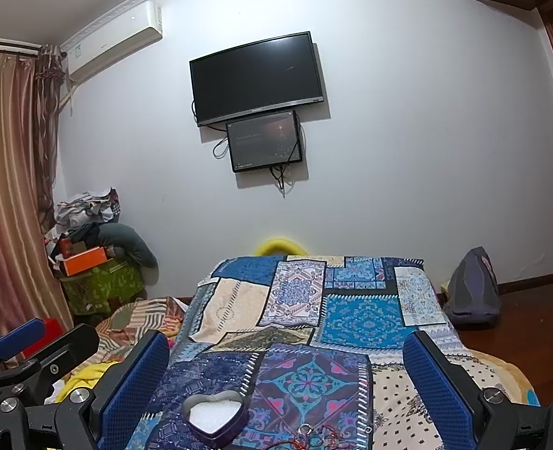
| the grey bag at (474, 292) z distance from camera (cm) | 124.8 |
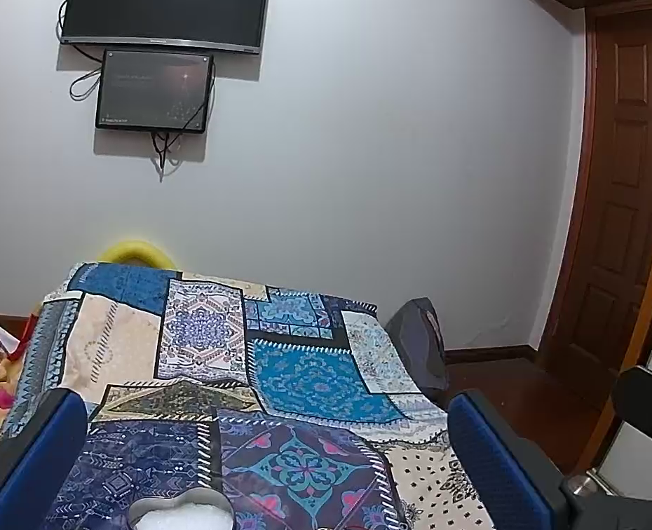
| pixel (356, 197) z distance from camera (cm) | 172.9 |
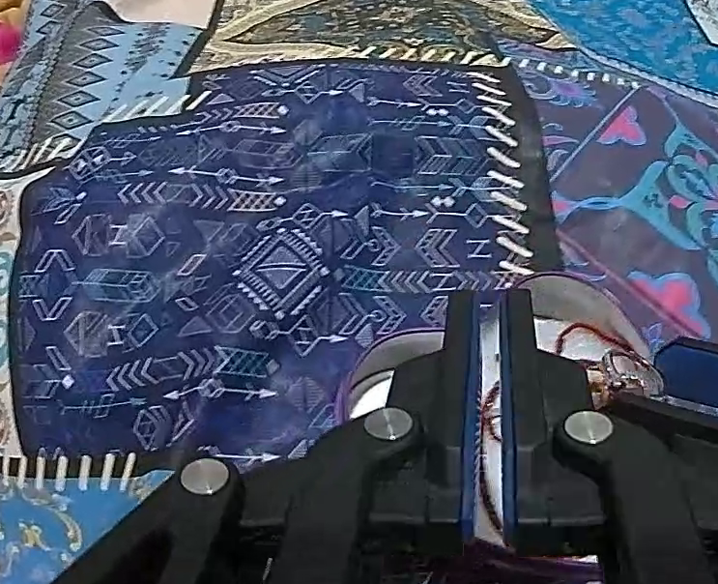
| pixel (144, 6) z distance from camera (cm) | 33.6 |
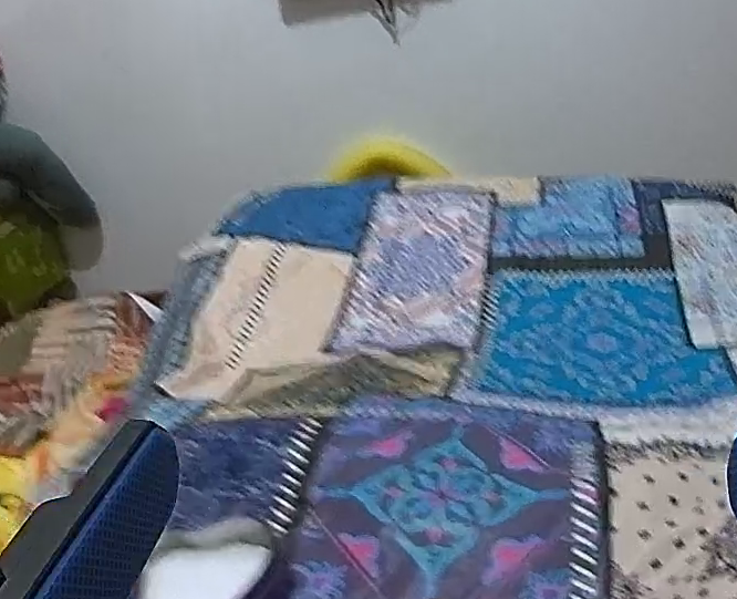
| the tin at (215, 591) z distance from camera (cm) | 37.1 |
